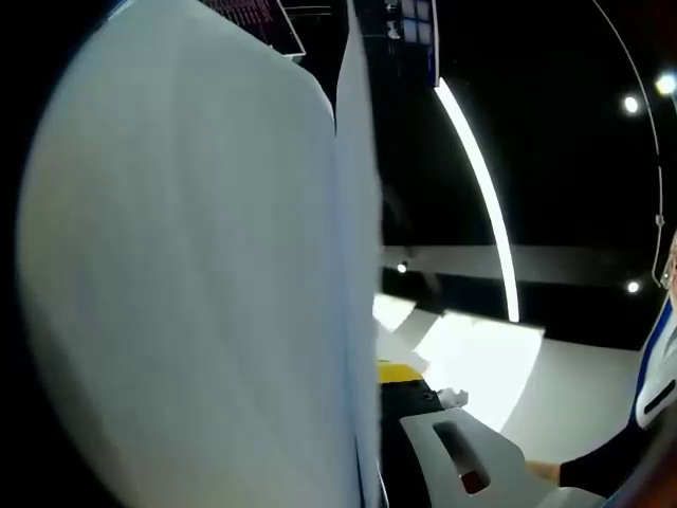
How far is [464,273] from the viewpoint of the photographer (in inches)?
107.58

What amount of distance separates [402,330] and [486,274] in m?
1.770

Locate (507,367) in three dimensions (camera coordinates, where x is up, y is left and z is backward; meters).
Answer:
(-1.366, -1.819, -2.027)

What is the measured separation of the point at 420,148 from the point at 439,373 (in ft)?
9.252

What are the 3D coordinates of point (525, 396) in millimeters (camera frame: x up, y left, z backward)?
(-1535, -1826, -1553)

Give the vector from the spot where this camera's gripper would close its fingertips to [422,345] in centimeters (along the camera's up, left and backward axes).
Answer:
(-132.7, -99.3, -302.1)

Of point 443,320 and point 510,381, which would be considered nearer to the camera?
point 510,381

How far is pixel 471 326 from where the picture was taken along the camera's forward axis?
2938mm

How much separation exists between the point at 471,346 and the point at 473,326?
370 mm

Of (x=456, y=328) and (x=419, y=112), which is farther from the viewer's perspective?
(x=456, y=328)

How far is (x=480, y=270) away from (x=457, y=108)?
1.948 m

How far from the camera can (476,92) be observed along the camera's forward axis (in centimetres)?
147.1

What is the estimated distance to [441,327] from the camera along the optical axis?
10.638 feet

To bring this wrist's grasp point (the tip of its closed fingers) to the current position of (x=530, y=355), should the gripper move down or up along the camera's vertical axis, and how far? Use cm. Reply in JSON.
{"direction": "down", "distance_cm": 116.2}

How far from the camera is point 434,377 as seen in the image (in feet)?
8.371

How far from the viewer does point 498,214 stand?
5.389ft

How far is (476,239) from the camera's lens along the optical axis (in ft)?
7.844

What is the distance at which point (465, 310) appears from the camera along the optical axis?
3256 mm

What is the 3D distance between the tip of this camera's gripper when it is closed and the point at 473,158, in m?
1.865

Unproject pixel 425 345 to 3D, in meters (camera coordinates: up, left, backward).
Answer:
(-1.364, -1.029, -3.104)

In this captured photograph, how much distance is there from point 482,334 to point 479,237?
141.8 cm

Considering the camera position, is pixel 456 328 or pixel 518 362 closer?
pixel 518 362

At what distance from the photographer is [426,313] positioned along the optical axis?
12.067 ft

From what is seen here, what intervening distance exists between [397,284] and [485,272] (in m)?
2.127
